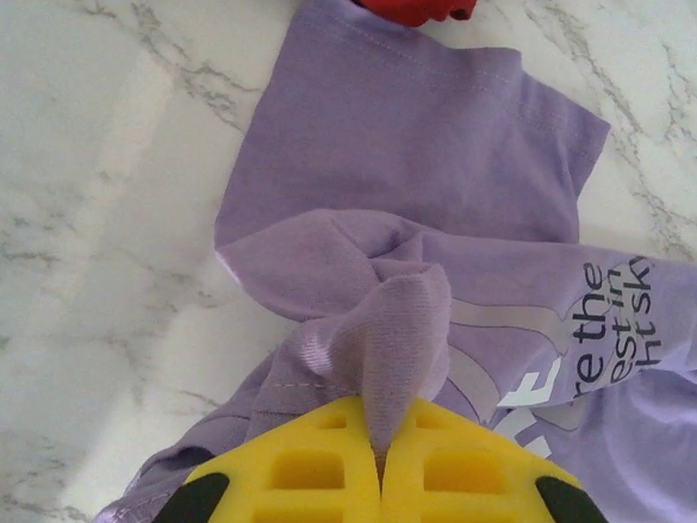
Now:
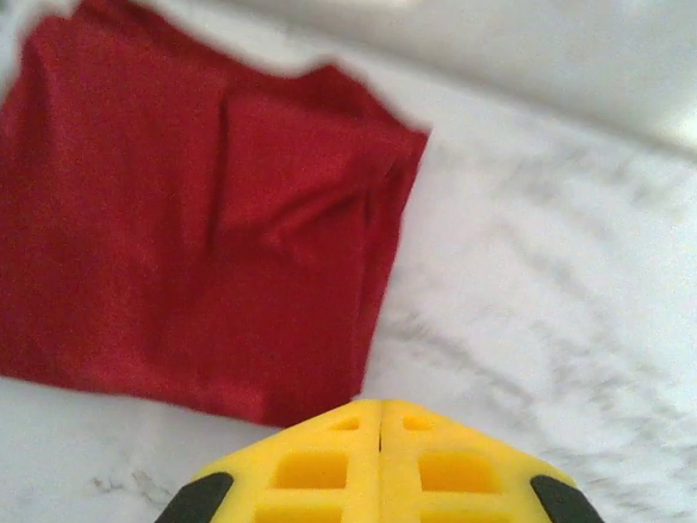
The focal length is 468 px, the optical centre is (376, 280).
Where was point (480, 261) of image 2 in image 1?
out of view
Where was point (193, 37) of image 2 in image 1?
out of view
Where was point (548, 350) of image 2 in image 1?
[670, 83]
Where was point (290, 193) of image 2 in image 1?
out of view
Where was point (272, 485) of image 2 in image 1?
on the gripper
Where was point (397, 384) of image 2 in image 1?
[503, 42]
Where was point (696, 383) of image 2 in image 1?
out of view
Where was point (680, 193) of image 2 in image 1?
out of view
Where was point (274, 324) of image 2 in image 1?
out of view
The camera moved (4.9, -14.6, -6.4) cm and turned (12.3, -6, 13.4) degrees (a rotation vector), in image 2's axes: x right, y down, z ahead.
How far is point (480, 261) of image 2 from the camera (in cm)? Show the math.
Match in image 1: out of view, so can't triangulate
Estimated depth ≈ 33.9 cm
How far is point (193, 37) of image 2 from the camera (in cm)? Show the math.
Match in image 1: out of view, so can't triangulate
Estimated depth ≈ 32.4 cm
